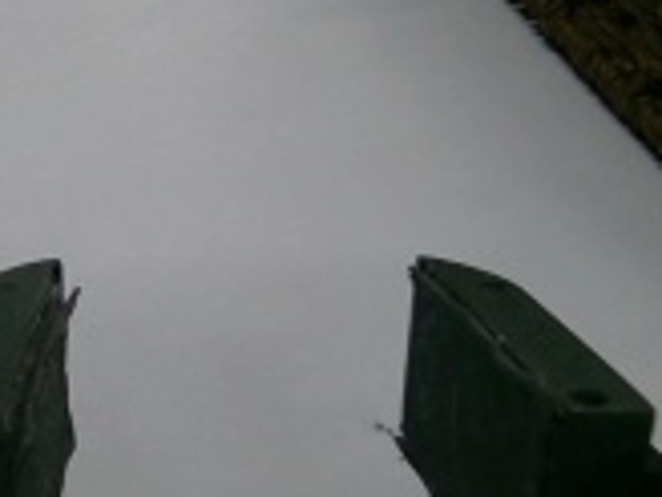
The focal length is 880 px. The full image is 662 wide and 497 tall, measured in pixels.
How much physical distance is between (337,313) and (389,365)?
0.056 ft

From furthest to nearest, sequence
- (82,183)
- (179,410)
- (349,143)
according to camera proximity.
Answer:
(349,143)
(82,183)
(179,410)

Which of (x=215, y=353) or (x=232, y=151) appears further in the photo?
(x=232, y=151)

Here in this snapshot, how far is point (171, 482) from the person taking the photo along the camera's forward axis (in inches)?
6.39

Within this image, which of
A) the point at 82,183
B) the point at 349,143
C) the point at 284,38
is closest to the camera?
the point at 82,183

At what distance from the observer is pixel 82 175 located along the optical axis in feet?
0.720

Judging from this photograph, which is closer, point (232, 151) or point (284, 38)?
point (232, 151)

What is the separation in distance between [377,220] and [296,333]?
4.2 centimetres

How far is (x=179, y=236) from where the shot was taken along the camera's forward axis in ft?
0.685

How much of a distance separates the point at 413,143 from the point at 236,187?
0.050 metres

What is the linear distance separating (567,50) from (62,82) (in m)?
0.145

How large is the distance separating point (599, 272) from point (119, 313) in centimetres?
11.0

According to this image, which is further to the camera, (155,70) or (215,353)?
(155,70)

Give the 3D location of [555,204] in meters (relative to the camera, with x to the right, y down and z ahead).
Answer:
(0.053, -0.011, 0.230)

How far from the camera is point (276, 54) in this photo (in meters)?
0.265

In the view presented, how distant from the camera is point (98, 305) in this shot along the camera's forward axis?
190mm

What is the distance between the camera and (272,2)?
286 millimetres

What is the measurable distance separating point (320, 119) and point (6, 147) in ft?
0.282

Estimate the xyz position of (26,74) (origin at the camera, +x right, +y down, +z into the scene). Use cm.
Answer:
(-8.9, -5.1, 24.7)

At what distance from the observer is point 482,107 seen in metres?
0.256

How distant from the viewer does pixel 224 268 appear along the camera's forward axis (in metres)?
0.203

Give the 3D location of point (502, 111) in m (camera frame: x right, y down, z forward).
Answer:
(0.045, -0.037, 0.255)

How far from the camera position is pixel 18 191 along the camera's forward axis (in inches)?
8.39
